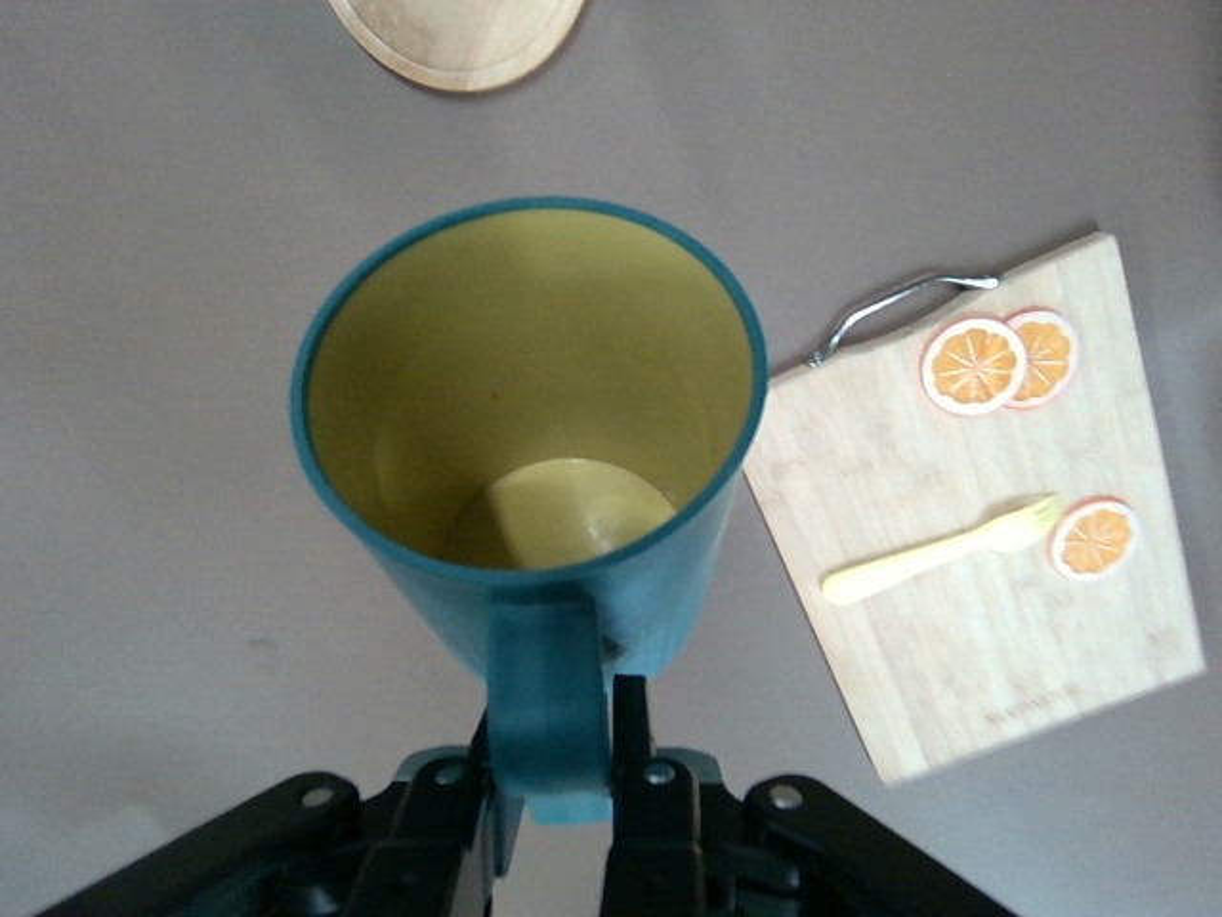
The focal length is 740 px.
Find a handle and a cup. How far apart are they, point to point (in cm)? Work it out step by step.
Handle: pixel (860, 581), depth ≈ 48.5 cm
Cup: pixel (531, 383), depth ≈ 18.1 cm
Offset across the image ≈ 20.4 cm
Depth offset = 48.5 - 18.1 = 30.4 cm
Straight-line distance = √(offset across the image² + depth offset²) = √(20.4² + 30.4²) = 36.6 cm
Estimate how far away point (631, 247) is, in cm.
14.2
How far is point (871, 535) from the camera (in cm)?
47.6
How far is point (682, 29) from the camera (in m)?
0.38
